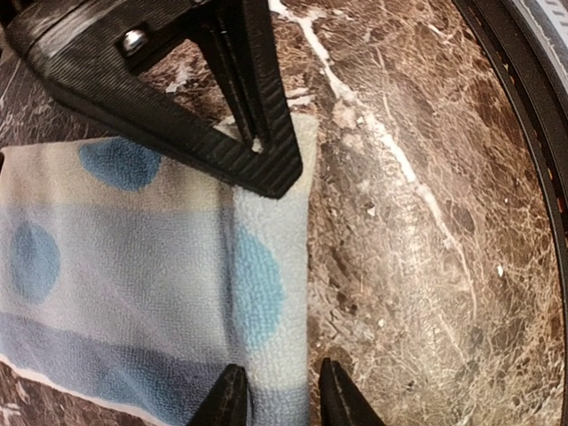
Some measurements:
The tool-frame vertical offset from the gripper line to the towel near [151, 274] comes out to 17 millimetres up.
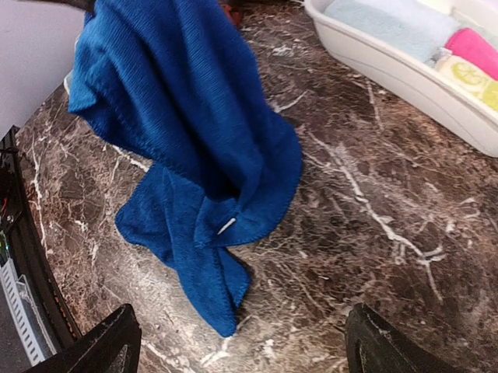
The tool-frame vertical offset from the gripper line to the blue towel near [166, 85] comes out to 80 millimetres up.
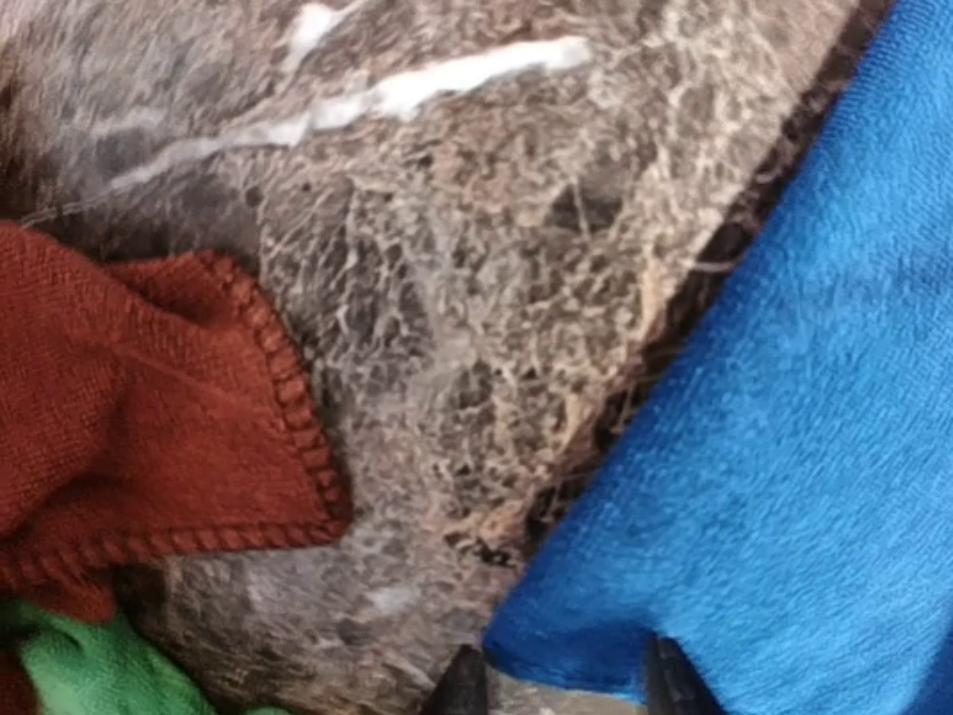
The tool-frame vertical offset from the gripper line to the blue towel near [868, 500] comes out to 27 millimetres up.
